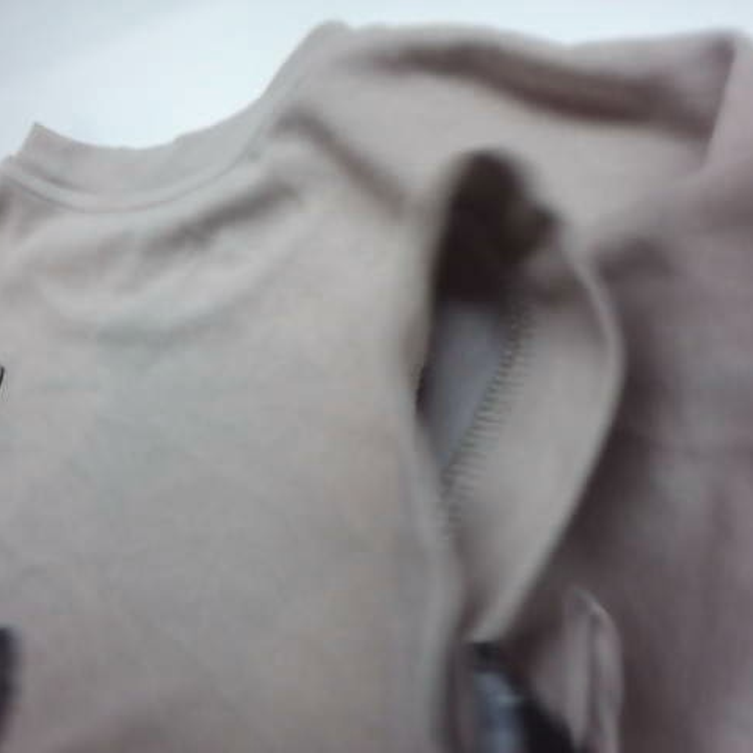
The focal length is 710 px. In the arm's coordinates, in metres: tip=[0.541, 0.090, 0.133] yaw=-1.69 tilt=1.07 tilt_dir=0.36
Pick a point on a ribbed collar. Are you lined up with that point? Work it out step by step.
Ribbed collar: pixel (134, 171)
Going straight down, the gripper lands at: (517, 648)
Offset right in the image ≈ -0.144 m
Offset up in the image ≈ 0.178 m
Image right, in the arm's axes = (cos(yaw), sin(yaw)) = (cos(-1.69), sin(-1.69)) = (-0.119, -0.993)
Image up, in the arm's axes = (-sin(yaw), cos(yaw)) = (0.993, -0.119)
Move = offset right × image right + offset up × image up = -0.144 × (-0.119, -0.993) + 0.178 × (0.993, -0.119) = (0.194, 0.122) m
New position = tip + move = (0.541, 0.090) + (0.194, 0.122) = (0.735, 0.212) m
Length of the move = √(0.194² + 0.122²) = 0.229 m
Lined up (within 0.02 m)? 0.229 ≥ 0.02, so no
